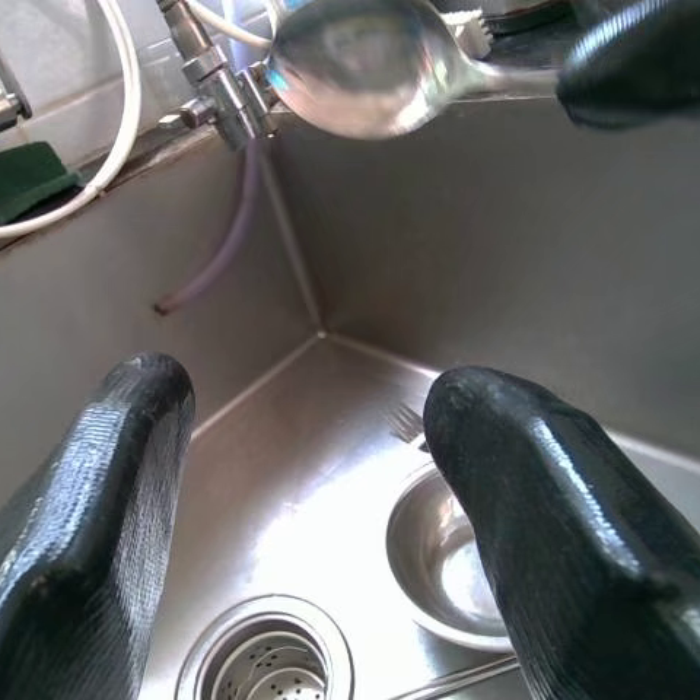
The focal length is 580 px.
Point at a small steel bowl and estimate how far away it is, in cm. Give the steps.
Location: (448, 549)
Opposite edges: (410, 485), (463, 645)
Size in the image = √((463 − 410)² + (645 − 485)²) = 169 px
Real size ≈ 9.5 cm
Depth = focal length × real size / size in the image = 580 × 9.5 / 169 = 32.6 cm
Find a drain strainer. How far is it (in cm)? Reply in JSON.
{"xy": [267, 662], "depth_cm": 35.8}
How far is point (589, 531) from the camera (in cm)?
6.0
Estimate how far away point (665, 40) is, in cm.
12.8
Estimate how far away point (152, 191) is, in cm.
42.8
